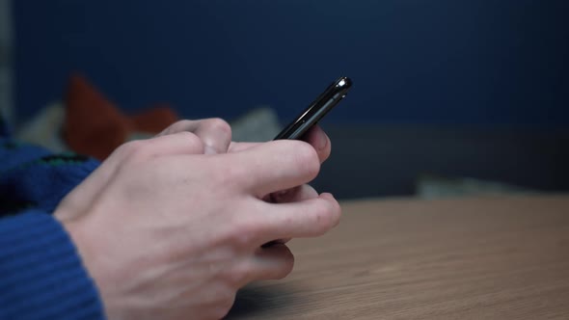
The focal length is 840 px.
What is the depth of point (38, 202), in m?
0.64
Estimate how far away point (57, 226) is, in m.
0.46
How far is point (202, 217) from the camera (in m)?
0.46
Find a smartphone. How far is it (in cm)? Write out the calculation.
Location: (316, 109)
Opposite edges: (274, 139), (351, 80)
Size in the image = sqrt((351 - 274)^2 + (139 - 80)^2) = 97 px
Real size ≈ 6.0 cm
Distance from the camera = focal length * real size / size in the image = 840 * 6.0 / 97 = 52.0 cm
